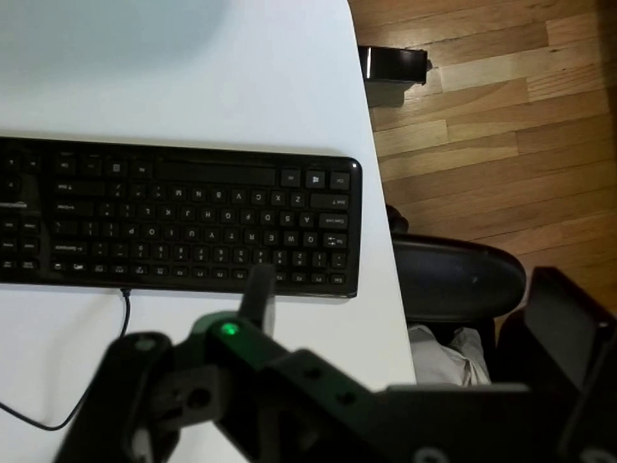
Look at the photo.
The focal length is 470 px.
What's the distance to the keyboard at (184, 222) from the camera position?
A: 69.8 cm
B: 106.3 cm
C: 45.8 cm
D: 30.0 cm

C

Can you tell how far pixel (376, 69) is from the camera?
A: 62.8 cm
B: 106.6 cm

B

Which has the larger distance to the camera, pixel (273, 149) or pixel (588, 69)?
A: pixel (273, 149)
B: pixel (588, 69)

B

